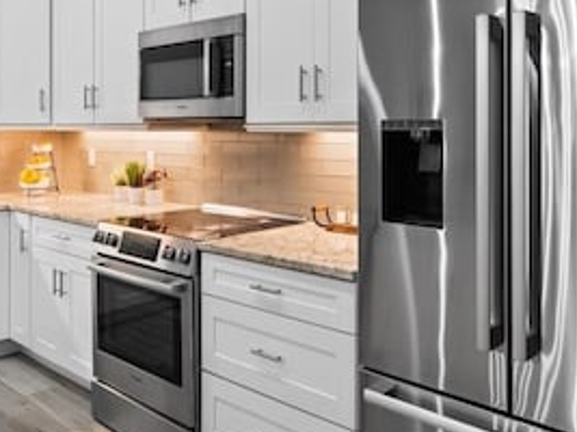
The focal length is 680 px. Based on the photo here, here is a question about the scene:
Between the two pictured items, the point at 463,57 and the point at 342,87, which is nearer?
the point at 463,57

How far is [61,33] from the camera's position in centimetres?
392

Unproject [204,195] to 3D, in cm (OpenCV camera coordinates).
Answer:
(-45, -12, 371)

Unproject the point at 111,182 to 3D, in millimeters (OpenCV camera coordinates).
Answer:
(-1109, -227, 4345)

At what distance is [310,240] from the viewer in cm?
260

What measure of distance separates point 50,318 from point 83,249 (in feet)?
1.72

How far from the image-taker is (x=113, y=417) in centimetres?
317

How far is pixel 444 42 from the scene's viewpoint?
166 centimetres

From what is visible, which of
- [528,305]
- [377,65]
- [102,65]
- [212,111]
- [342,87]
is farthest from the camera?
[102,65]

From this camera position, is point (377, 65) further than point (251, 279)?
No

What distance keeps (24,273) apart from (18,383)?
0.57 meters

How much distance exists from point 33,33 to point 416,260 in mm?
3117

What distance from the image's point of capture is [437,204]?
1772 mm

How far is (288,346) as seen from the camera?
237 centimetres

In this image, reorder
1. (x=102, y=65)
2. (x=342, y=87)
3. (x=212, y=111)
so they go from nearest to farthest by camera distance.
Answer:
1. (x=342, y=87)
2. (x=212, y=111)
3. (x=102, y=65)

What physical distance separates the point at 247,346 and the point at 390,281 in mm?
820

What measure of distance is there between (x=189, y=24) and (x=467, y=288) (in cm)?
196

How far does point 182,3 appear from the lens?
122 inches

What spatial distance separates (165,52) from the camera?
10.6ft

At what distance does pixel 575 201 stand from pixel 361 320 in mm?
736

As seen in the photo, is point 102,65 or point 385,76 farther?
point 102,65

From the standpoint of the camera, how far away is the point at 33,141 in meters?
4.71

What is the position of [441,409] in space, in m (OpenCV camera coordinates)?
(0.39, 0.48, 1.79)
